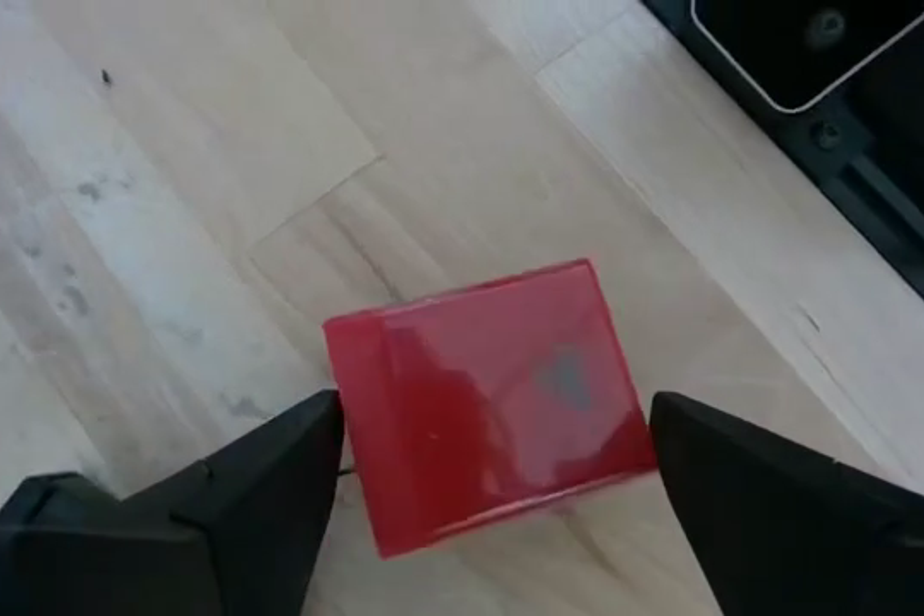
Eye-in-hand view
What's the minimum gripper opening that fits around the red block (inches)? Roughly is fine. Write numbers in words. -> two inches
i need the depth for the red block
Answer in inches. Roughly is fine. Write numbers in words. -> four inches
